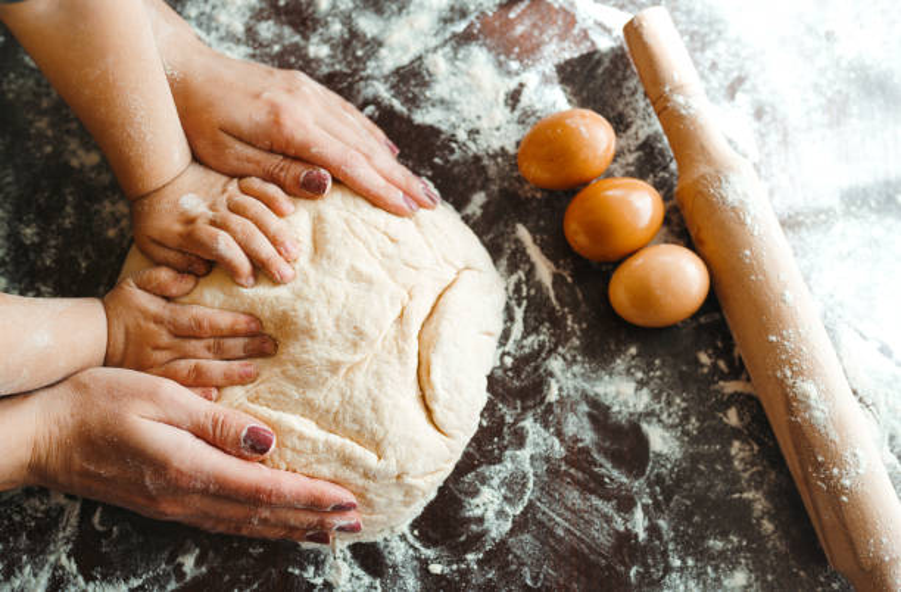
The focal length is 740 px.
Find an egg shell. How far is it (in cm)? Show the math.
Location: (658, 286)
Endpoints: (610, 301), (707, 273)
Apparent size = √((707 - 610)² + (301 - 273)²) = 101 px
Physical size ≈ 5.6 cm
Depth = focal length · physical size / apparent size = 740 · 5.6 / 101 = 41.0 cm
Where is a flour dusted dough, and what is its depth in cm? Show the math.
Location: (371, 351)
Endpoints: (359, 198), (377, 536)
Apparent size = √((377 - 359)² + (536 - 198)²) = 338 px
Physical size ≈ 18.1 cm
Depth = focal length · physical size / apparent size = 740 · 18.1 / 338 = 39.6 cm
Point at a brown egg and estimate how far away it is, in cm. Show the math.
Location: (613, 218)
Endpoints: (567, 237), (661, 199)
Apparent size = √((661 - 567)² + (237 - 199)²) = 101 px
Physical size ≈ 5.8 cm
Depth = focal length · physical size / apparent size = 740 · 5.8 / 101 = 42.5 cm
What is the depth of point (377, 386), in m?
0.386
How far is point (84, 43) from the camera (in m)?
0.373
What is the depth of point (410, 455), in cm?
38.8
